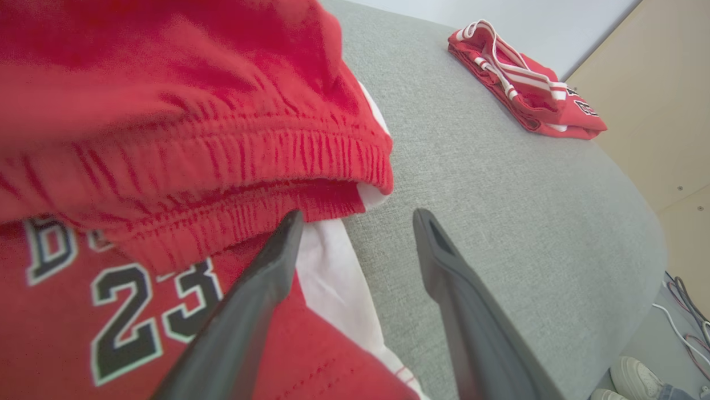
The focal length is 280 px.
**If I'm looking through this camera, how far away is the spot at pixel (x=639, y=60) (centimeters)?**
86.1 cm.

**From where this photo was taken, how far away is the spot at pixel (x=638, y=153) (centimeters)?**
89.1 cm.

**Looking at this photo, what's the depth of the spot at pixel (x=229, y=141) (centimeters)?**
8.3 cm.

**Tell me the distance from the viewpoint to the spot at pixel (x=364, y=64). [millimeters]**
232 mm.

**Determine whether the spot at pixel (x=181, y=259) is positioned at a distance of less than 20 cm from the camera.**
Yes.

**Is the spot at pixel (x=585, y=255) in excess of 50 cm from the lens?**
No.

